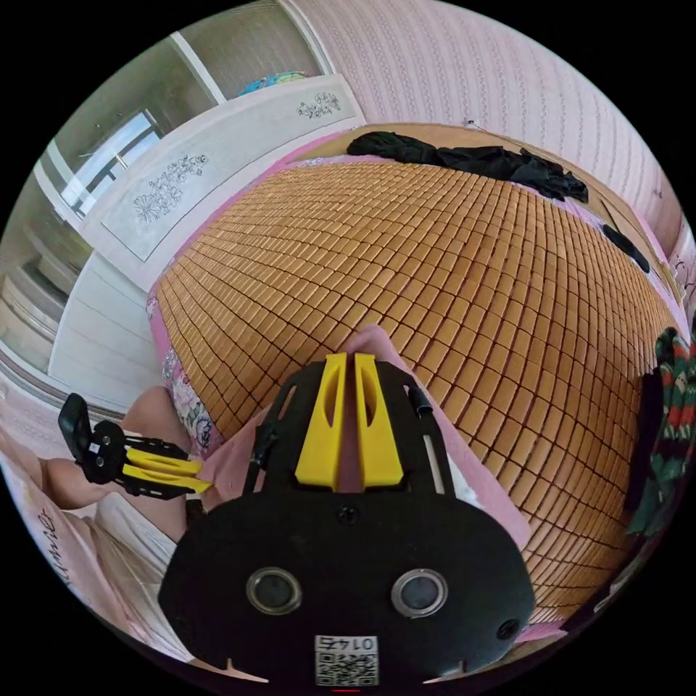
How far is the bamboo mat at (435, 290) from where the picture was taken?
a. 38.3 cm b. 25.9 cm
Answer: b
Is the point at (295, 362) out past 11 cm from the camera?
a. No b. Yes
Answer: b
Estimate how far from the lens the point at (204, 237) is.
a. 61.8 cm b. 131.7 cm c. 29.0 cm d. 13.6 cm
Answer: a
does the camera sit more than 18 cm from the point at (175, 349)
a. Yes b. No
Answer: a
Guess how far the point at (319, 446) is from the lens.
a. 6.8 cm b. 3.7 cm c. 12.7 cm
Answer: a
